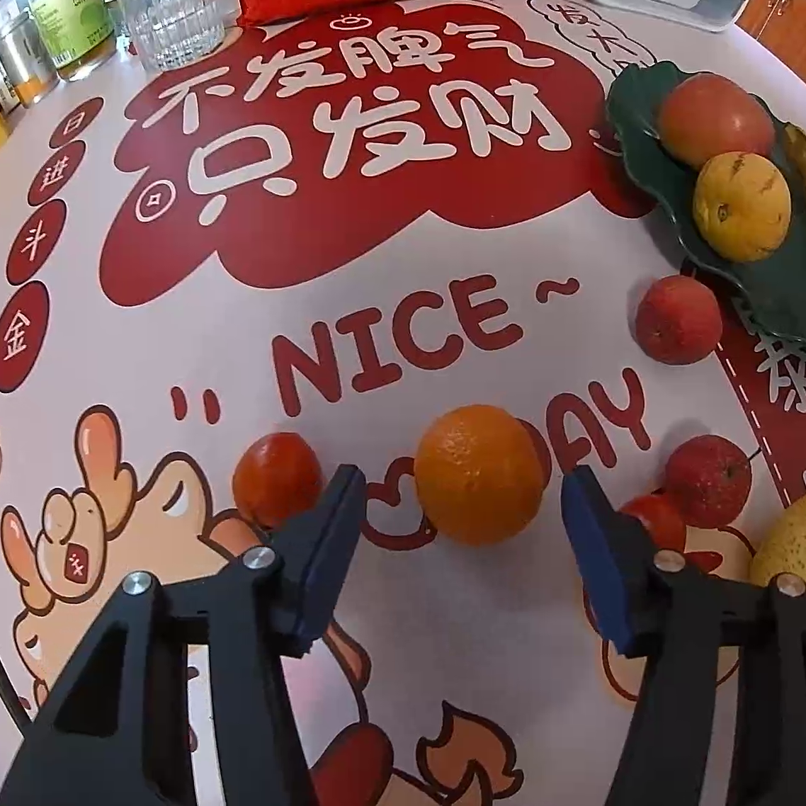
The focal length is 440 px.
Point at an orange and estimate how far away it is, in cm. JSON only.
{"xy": [481, 473], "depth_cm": 10.8}
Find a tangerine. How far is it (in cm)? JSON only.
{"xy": [276, 480], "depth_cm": 11.3}
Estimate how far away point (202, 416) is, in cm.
13.7
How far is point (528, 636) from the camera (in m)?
0.121
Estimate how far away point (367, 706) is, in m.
0.107
